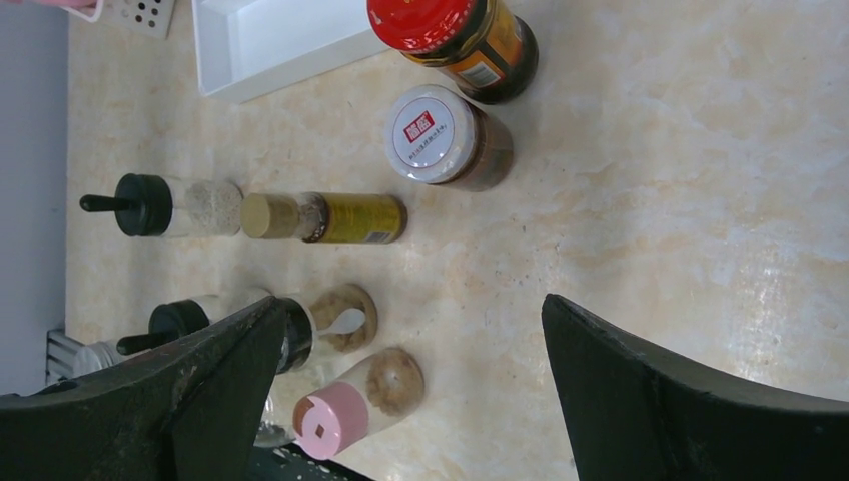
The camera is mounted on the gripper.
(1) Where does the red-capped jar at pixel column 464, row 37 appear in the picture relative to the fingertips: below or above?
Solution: The red-capped jar at pixel column 464, row 37 appears above the fingertips in the picture.
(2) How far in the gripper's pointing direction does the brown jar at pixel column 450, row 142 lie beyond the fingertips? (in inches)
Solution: I'd say 5.4 in.
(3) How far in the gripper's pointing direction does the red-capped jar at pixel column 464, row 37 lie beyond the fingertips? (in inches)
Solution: I'd say 6.2 in.
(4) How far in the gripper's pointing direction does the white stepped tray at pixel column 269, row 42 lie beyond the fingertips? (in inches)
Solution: I'd say 15.1 in.
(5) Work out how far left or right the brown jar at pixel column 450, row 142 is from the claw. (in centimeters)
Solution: Probably 2.0 cm to the right.
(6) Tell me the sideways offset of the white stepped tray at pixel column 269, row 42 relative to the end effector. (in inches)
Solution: It's 6.4 in to the left.
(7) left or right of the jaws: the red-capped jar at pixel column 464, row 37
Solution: The answer is right.
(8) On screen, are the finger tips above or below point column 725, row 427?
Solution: In the picture, the finger tips are above point column 725, row 427.
